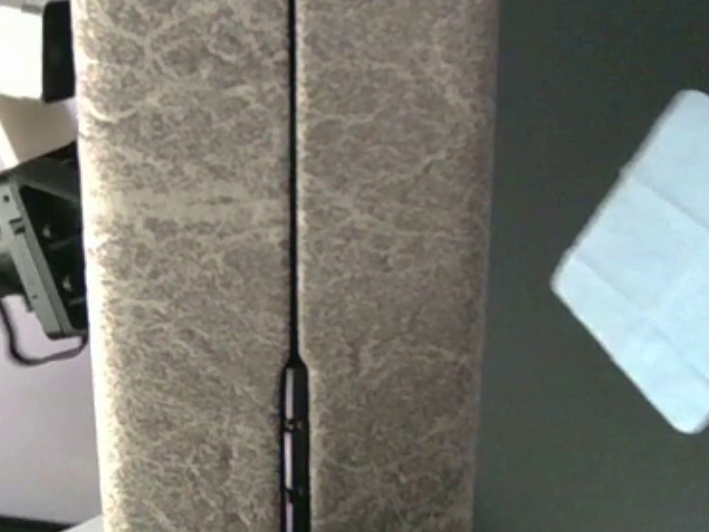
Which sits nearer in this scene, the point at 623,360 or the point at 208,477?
the point at 208,477

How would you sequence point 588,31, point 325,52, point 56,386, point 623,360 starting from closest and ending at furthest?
1. point 325,52
2. point 623,360
3. point 588,31
4. point 56,386

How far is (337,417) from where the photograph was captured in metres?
0.078

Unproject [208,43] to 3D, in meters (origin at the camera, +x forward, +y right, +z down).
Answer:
(0.070, -0.013, -0.019)

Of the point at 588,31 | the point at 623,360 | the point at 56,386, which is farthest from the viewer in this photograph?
the point at 56,386

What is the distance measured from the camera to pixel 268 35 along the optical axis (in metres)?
0.070

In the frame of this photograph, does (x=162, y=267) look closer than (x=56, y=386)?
Yes

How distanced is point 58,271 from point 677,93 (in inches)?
13.92

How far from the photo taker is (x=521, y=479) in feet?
1.642

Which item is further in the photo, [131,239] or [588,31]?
[588,31]

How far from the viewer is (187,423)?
0.078 metres

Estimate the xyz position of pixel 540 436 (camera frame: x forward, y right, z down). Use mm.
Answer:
(495, 106, 98)

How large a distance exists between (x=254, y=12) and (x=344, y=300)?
2.6 cm

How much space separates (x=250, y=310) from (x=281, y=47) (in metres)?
0.023

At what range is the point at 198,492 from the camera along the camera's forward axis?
0.261ft

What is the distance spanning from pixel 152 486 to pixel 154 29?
0.140 feet

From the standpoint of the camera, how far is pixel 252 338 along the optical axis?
7.6 centimetres

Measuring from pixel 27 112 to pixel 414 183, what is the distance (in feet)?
0.976

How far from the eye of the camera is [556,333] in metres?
0.506

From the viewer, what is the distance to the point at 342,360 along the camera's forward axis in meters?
0.076

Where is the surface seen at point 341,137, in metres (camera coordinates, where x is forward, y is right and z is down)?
(0.072, -0.001, -0.011)

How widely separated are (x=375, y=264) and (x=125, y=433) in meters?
0.029

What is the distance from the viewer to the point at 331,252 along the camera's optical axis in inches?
2.91
